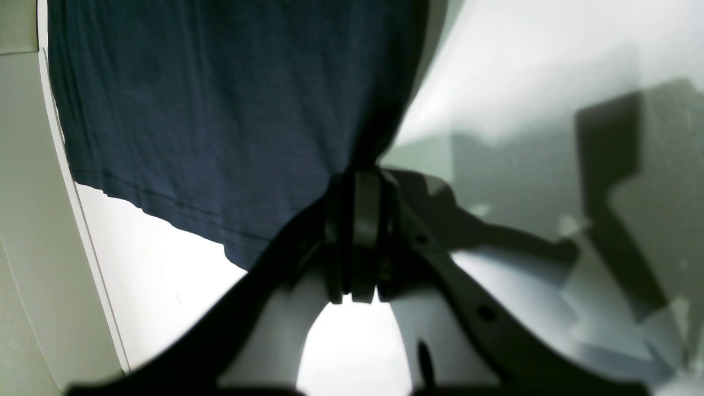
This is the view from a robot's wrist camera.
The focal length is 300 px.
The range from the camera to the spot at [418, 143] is 11 centimeters.
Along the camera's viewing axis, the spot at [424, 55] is 10 centimeters out.
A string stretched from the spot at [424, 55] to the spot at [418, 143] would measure 3 centimeters.
